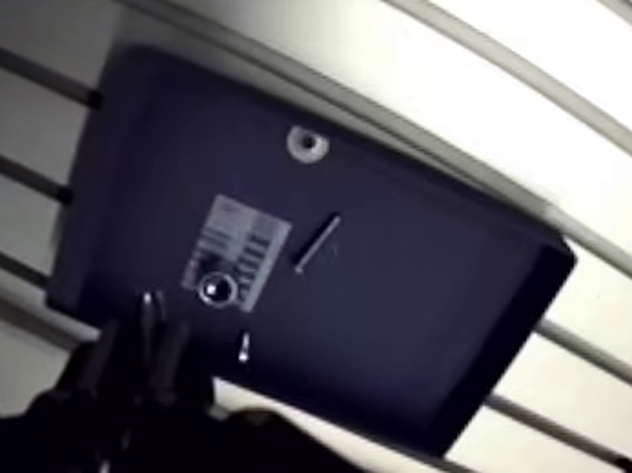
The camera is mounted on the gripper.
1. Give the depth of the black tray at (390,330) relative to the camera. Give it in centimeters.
33.2 centimeters.
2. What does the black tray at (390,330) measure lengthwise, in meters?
0.214 meters.
